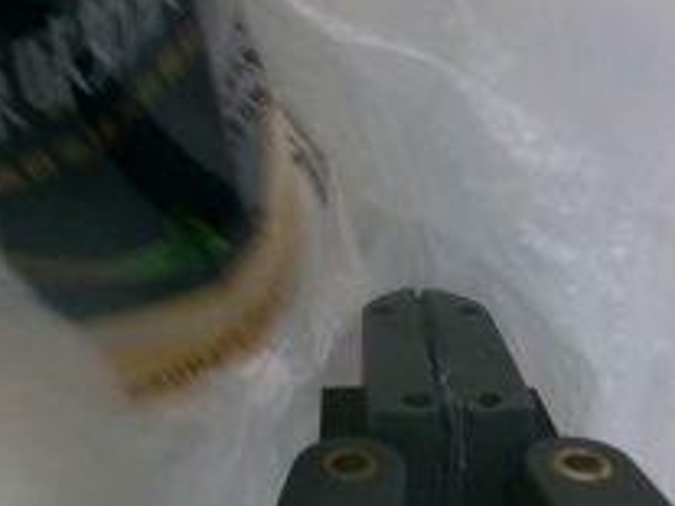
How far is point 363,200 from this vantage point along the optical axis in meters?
0.145

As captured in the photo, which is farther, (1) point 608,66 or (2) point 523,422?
(1) point 608,66

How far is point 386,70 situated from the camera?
0.473 ft

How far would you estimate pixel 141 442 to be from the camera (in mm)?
118

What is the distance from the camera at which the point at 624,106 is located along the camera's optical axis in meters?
0.153

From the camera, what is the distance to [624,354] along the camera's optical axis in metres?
0.140

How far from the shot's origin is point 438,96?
0.144 m

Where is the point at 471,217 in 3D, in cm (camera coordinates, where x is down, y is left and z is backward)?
(-0.7, -2.7, -14.3)

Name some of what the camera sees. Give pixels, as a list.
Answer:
- dark-labelled bottle [141, 161]

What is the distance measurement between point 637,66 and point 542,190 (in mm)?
38

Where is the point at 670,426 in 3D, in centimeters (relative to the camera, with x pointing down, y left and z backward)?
(3.5, -6.7, -13.8)

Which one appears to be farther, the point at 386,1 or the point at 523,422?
the point at 386,1

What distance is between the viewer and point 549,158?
146mm

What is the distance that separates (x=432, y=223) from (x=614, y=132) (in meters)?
0.046

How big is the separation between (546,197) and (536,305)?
0.022 m

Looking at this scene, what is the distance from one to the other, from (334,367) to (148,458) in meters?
0.036

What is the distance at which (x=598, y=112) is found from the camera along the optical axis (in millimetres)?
153

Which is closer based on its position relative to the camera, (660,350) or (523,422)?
(523,422)
